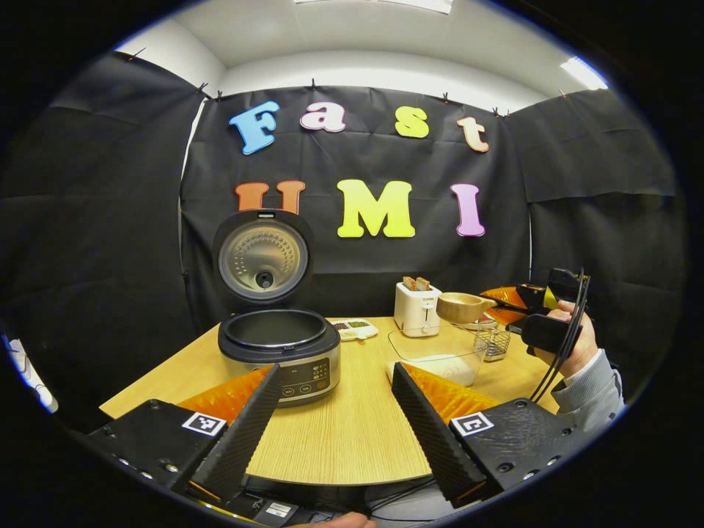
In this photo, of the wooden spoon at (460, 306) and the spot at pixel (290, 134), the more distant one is the spot at pixel (290, 134).
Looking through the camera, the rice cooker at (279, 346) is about 334 mm away.
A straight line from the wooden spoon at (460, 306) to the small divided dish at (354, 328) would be 482 mm long.
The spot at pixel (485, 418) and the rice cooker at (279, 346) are 327 mm apart.
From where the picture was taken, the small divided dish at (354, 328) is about 727 mm away.
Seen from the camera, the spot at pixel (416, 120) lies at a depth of 933 mm.
